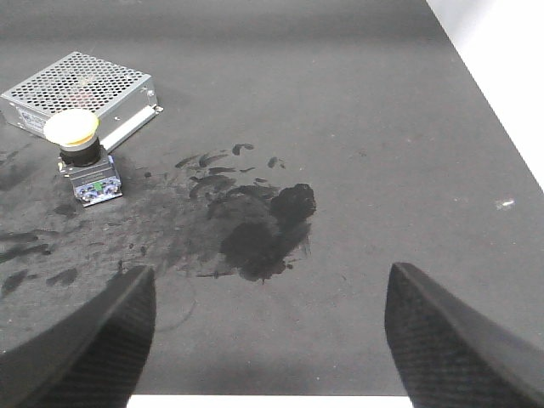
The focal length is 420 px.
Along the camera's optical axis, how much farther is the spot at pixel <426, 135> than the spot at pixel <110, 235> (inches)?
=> Approx. 3.4 inches.
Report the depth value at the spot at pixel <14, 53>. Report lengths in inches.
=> Approx. 21.6 inches.
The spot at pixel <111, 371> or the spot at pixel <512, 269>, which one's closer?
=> The spot at pixel <111, 371>.
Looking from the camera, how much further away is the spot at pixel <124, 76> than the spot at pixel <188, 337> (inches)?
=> Approx. 6.0 inches.
